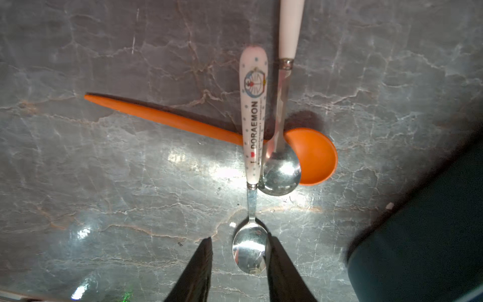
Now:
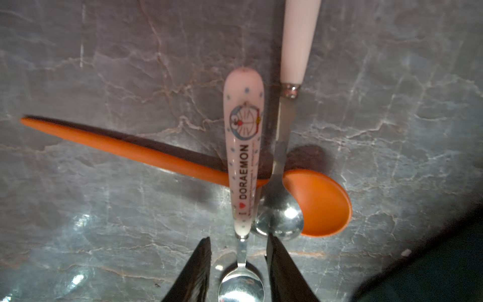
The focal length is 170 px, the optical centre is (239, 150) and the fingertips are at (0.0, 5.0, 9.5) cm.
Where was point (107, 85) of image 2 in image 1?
[150, 67]
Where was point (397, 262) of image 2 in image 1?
[383, 215]
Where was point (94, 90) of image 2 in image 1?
[140, 71]
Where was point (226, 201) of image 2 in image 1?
[238, 161]
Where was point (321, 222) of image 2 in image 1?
[315, 171]
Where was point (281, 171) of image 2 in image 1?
[282, 129]
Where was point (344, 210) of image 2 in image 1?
[332, 158]
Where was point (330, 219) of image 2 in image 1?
[322, 168]
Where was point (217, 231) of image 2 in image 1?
[231, 189]
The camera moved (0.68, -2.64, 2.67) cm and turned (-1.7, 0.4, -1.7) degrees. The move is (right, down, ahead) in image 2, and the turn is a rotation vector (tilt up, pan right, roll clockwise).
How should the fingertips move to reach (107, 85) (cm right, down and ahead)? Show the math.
Same point in image 1: (150, 67)
Lens distortion: small
With the camera's turn undone = (150, 67) rotated by (1.7, -0.4, 1.7) degrees = (150, 58)
Parallax in x = 150 − 107 = 43 px
Pixels from centre = 150 − 239 = -89 px
Depth = (focal length × move right − pixels from centre × move ahead) / parallax = (170 × 0.68 − (-89) × 2.67) / 43 = (115.6 − (-237.63)) / 43 = 353.23 / 43 = 8.2 cm
Right of the camera ≈ -6.4 cm
Down from the camera ≈ -2.9 cm
Offset = (right, down, depth) − fingertips = (-6.4, -2.9, 8.2) − (0.0, 5.0, 9.5) = (-6.4, -7.9, -1.3) cm
Between the fingers? no
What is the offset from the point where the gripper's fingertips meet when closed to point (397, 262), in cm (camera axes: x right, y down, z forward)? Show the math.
Same point in image 1: (383, 215)
Lens distortion: small
With the camera's turn undone = (383, 215) rotated by (1.7, -0.4, 1.7) degrees = (378, 213)
Parallax in y = 213 − 262 = -49 px
Pixels from centre = 213 − 150 = 63 px
Depth = (focal length × move down − pixels from centre × move ahead) / parallax = (170 × (-2.64) − 63 × 2.67) / (-49) = (-448.8 − 168.21) / (-49) = -617.01 / (-49) = 12.6 cm
Right of the camera ≈ 11.8 cm
Down from the camera ≈ 7.8 cm
Offset = (right, down, depth) − fingertips = (11.8, 7.8, 12.6) − (0.0, 5.0, 9.5) = (11.8, 2.8, 3.1) cm
Between the fingers? no
